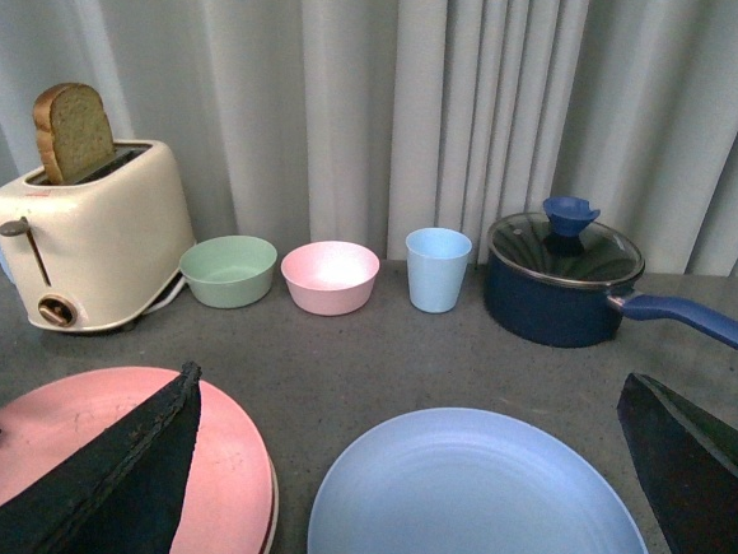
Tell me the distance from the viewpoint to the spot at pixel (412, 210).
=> 671 mm.
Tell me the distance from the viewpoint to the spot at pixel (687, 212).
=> 643 mm.
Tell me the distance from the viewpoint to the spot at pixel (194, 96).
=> 643 mm.
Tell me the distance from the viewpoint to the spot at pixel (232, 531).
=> 350 mm.
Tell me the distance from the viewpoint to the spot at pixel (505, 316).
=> 571 mm.
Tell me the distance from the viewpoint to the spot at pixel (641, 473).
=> 94 mm.
